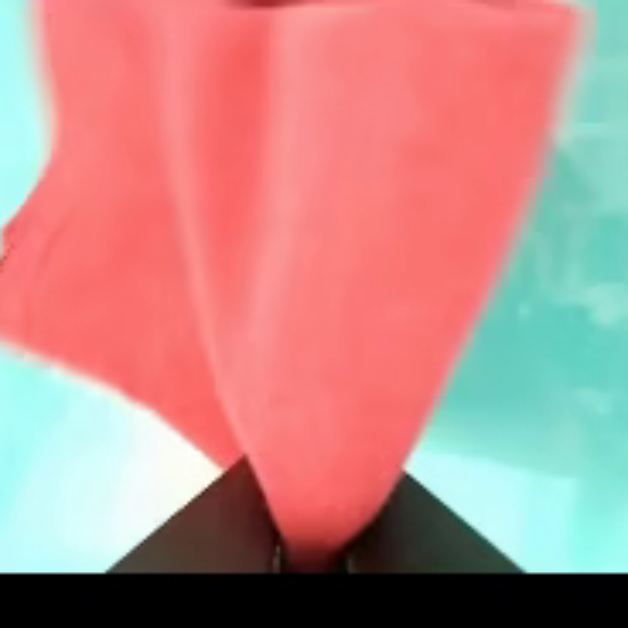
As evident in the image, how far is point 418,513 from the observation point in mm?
125

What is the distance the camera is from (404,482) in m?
0.14

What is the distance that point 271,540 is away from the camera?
0.11m

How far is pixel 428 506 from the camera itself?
12.8cm

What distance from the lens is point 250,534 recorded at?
0.12 metres

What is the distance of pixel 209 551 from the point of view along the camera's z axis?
0.11 metres
